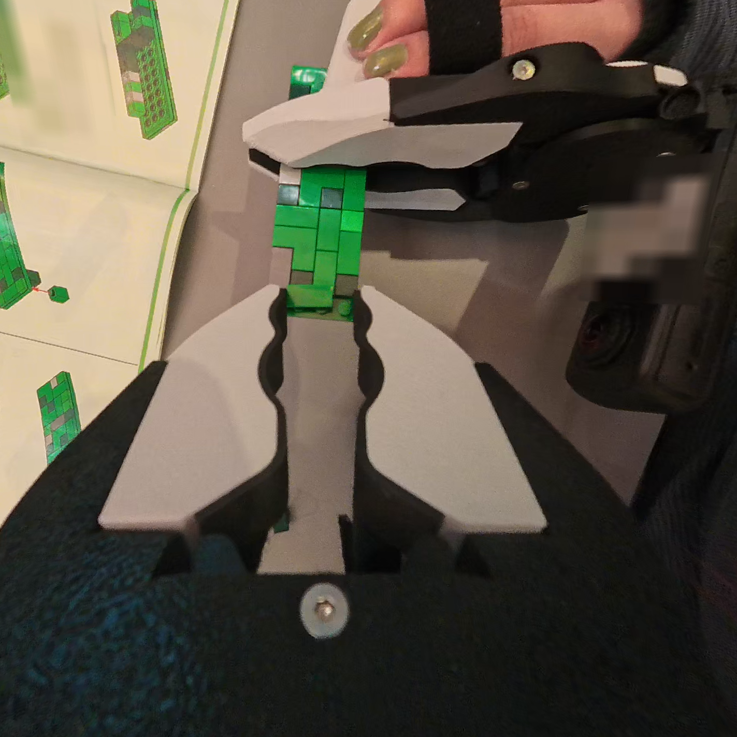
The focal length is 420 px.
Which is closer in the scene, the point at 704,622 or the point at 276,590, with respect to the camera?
the point at 276,590

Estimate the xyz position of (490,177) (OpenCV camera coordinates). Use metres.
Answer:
(0.049, -0.078, 0.167)

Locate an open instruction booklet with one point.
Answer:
(38, 146)

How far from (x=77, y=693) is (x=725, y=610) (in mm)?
273

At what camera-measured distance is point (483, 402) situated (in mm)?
89

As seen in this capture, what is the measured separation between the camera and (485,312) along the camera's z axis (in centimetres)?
23.7

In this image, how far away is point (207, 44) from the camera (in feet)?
0.61

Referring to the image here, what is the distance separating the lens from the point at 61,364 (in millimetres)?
196

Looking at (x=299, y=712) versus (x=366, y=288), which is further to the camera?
(x=366, y=288)

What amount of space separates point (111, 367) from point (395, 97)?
0.18m

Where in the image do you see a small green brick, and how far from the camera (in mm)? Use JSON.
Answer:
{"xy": [315, 302], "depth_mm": 141}

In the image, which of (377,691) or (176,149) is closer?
(377,691)

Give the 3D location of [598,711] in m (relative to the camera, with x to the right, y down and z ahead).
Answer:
(0.023, 0.034, 0.050)

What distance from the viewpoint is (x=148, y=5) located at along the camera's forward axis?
0.586ft

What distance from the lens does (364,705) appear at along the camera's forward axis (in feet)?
0.15

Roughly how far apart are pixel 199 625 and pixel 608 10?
7.20 inches

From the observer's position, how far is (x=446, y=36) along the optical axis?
116mm

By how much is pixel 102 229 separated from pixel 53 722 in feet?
0.64

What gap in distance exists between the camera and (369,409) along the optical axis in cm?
8.4
